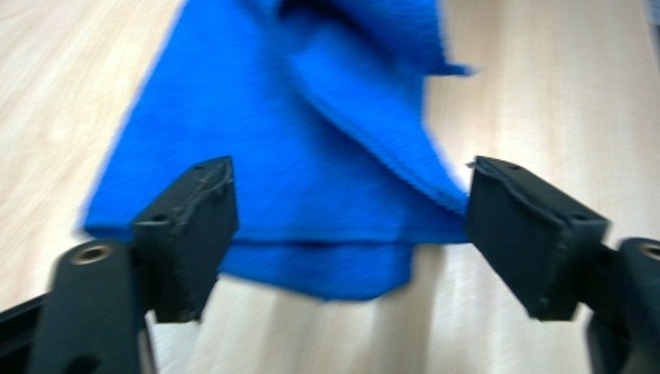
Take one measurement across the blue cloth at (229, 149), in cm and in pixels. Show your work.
Real span ~ 13.6 cm
Opposite edges: (115, 149), (433, 149)
Span in pixels = 433 - 115 = 318 px
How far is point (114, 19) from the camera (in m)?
0.186
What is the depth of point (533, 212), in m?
0.072
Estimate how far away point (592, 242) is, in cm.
6.6
